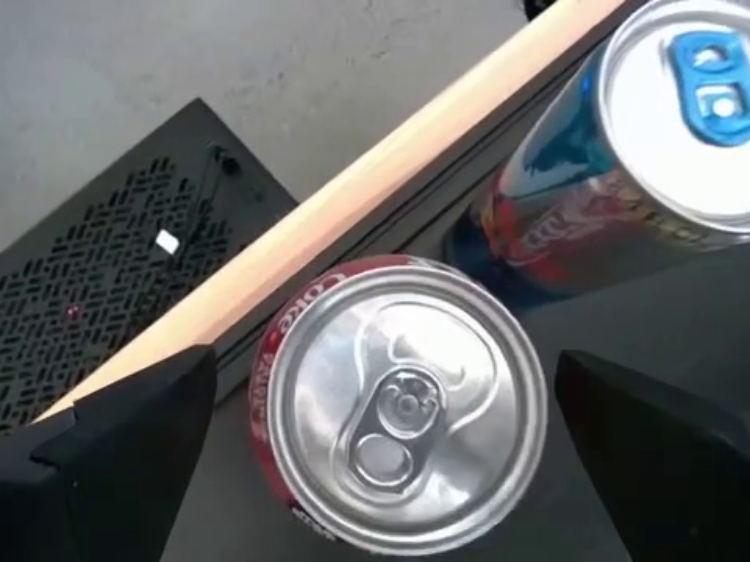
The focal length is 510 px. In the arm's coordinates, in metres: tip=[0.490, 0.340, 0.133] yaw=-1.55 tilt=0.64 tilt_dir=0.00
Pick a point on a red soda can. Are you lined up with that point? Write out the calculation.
Red soda can: pixel (396, 409)
Going straight down, the gripper lands at: (391, 373)
Error right in the image ≈ 0.000 m
Error up in the image ≈ -0.008 m
Image right, in the arm's axes = (cos(yaw), sin(yaw)) = (cos(-1.55), sin(-1.55)) = (0.021, -1.000)
Image up, in the arm's axes = (-sin(yaw), cos(yaw)) = (1.000, 0.021)
Move = error right × image right + error up × image up = 0.000 × (0.021, -1.000) + (-0.008) × (1.000, 0.021) = (-0.008, 0.000) m
Target = tip + move = (0.490, 0.340) + (-0.008, 0.000) = (0.482, 0.340) m
Distance to move = √((-0.008)² + 0.000²) = 0.008 m
Lined up (within 0.02 m)? 0.008 < 0.02, so yes
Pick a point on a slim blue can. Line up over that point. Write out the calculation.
Slim blue can: pixel (699, 127)
Going straight down, the gripper lands at: (391, 373)
Error right in the image ≈ 0.058 m
Error up in the image ≈ 0.045 m
Image right, in the arm's axes = (cos(yaw), sin(yaw)) = (cos(-1.55), sin(-1.55)) = (0.021, -1.000)
Image up, in the arm's axes = (-sin(yaw), cos(yaw)) = (1.000, 0.021)
Move = error right × image right + error up × image up = 0.058 × (0.021, -1.000) + 0.045 × (1.000, 0.021) = (0.046, -0.057) m
Target = tip + move = (0.490, 0.340) + (0.046, -0.057) = (0.536, 0.283) m
Distance to move = √(0.046² + (-0.057)²) = 0.073 m
Lined up to begin with (within 0.02 m)? 0.073 ≥ 0.02, so no
